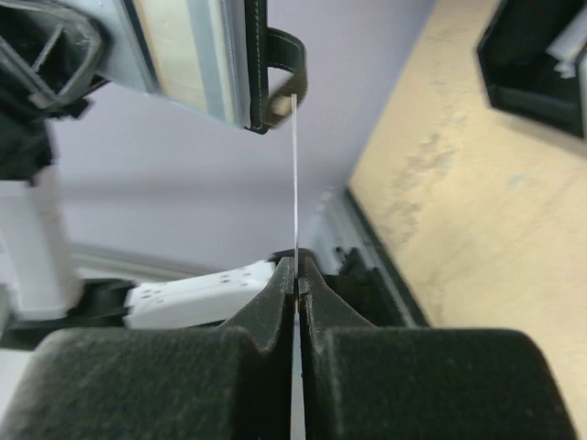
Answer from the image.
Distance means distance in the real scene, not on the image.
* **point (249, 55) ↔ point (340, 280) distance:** 0.41 metres.
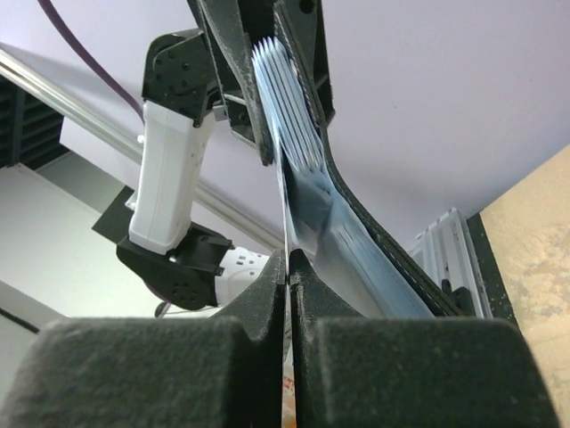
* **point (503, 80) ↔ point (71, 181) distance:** 3.69 metres.
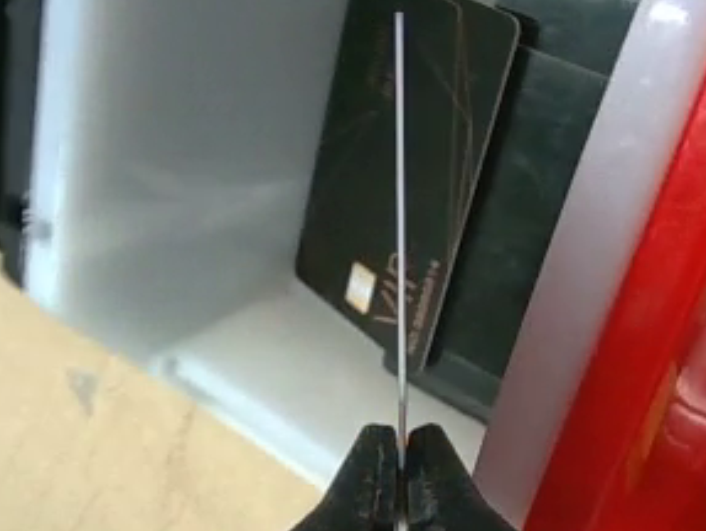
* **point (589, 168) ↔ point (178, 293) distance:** 0.13 metres.
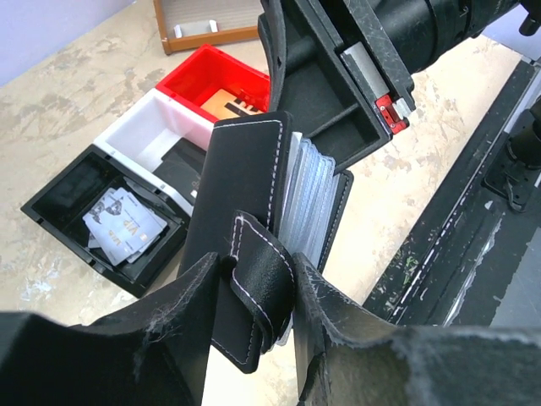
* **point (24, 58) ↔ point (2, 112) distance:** 0.11 metres.
